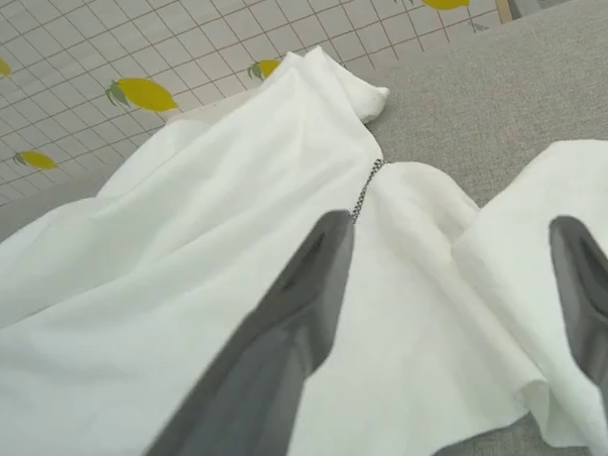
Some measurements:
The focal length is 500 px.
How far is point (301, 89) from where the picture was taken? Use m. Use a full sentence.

The z-distance from the camera to point (301, 89) is 0.31m.

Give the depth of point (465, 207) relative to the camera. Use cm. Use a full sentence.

From the viewpoint of this photo, point (465, 207) is 21cm away.

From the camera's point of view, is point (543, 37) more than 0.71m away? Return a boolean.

false

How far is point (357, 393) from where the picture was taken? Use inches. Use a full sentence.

The range from the camera to point (357, 393) is 8in.

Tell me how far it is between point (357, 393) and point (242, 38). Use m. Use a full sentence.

The distance from point (357, 393) to point (242, 38) is 0.83m.

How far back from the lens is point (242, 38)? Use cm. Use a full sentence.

Along the camera's viewing axis, point (242, 38) is 91cm out.

